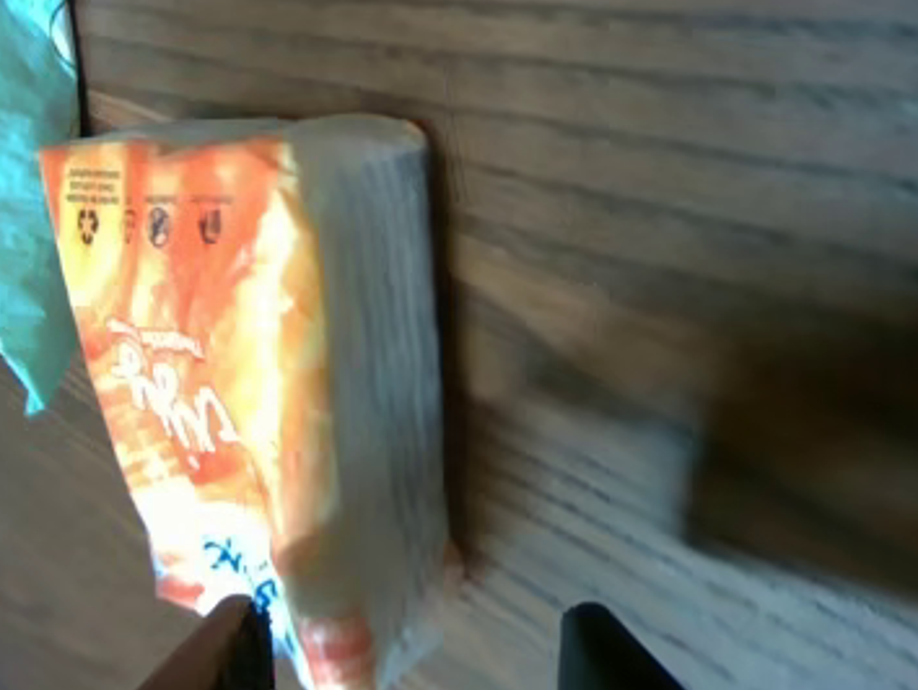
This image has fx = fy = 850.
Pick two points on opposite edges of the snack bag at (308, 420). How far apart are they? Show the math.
Actual size ≈ 4.6 cm
Endpoints: (112, 434), (438, 412)
Apparent size = √((438 - 112)² + (434 - 412)²) = 327 px
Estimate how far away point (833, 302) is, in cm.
8.3
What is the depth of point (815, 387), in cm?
8.7
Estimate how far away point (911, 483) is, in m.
0.085
